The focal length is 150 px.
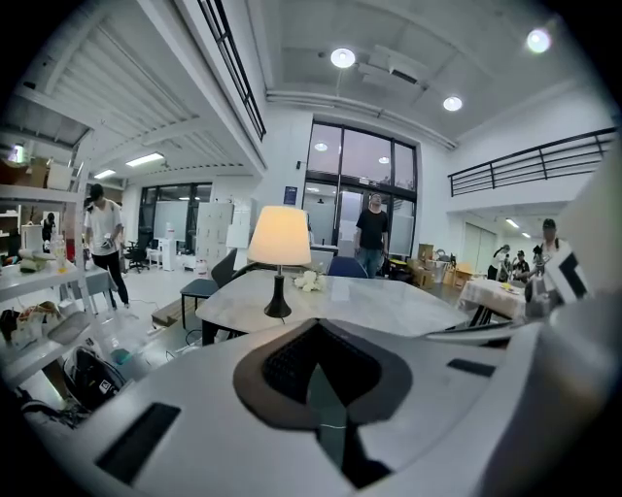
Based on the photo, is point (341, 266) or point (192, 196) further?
point (192, 196)

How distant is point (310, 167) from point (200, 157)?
283.4 cm

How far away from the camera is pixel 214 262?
311.4 centimetres

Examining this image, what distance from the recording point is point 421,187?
3.805m

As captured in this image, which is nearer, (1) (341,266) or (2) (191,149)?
(1) (341,266)

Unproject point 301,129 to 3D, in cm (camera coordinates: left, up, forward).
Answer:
(32.6, 326.1, 345.4)

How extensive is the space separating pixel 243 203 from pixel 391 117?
486.1cm

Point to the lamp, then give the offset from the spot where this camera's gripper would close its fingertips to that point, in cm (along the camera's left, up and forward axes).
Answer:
(280,235), offset (10.3, 8.5, 30.6)

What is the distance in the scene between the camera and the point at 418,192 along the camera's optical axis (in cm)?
394.6

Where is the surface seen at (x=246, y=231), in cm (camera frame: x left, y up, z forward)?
(149.3, 33.0, 309.4)

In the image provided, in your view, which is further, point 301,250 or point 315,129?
point 315,129

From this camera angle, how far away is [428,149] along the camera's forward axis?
368.3 cm

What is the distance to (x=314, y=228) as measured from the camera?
3.836m

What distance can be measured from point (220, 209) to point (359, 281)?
345.1 cm

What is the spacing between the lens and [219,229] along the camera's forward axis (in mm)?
3089

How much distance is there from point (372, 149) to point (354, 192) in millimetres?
1691

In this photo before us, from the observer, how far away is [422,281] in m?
3.221

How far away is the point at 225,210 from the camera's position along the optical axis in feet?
10.116
